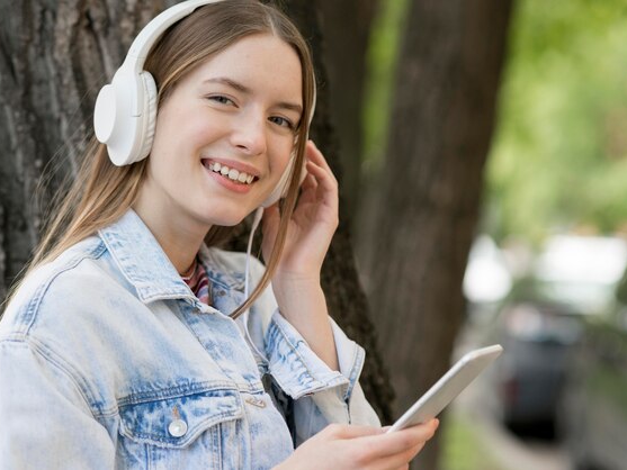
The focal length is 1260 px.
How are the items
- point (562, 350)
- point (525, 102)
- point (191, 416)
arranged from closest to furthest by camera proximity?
point (191, 416) → point (562, 350) → point (525, 102)

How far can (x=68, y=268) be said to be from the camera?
207 cm

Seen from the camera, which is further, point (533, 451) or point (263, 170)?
point (533, 451)

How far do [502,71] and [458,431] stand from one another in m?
6.58

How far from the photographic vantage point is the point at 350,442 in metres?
2.05

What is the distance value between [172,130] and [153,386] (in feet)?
1.53

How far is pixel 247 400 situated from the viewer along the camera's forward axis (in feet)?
7.27

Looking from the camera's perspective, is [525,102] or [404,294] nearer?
[404,294]

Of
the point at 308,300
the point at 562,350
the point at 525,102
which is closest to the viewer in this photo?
the point at 308,300

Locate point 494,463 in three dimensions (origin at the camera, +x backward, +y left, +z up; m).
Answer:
(-10.00, -1.44, -1.82)

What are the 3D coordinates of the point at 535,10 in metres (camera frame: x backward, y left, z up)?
(-10.24, -1.80, 1.83)

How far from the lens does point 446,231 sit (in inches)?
214

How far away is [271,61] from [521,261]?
100.0 feet

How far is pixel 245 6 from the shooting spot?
7.63ft

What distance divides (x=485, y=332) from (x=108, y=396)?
425 inches

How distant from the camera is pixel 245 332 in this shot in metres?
2.41

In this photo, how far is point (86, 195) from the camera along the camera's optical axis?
2.37 meters

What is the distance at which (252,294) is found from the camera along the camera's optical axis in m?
2.44

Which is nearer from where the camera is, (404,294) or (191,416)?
(191,416)

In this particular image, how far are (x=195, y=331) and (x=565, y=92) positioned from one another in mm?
19450

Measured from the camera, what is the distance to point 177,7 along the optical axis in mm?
2302

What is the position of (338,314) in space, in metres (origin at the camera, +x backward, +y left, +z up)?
(-3.07, -0.06, -0.19)

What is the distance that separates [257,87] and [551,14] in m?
8.33
